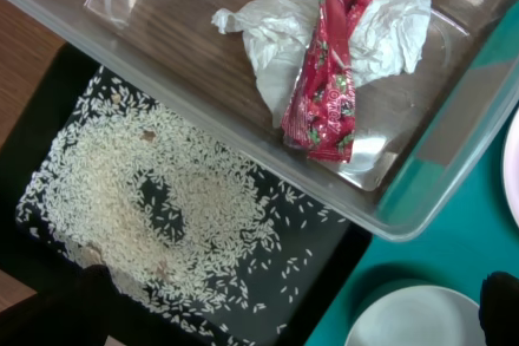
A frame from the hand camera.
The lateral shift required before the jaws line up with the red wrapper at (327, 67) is 2 cm right.
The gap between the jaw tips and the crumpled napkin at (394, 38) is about 22 cm.
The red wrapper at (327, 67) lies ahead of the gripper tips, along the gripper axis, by 19 cm.
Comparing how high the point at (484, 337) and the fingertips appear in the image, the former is lower.
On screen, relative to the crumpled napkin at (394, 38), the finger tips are lower.
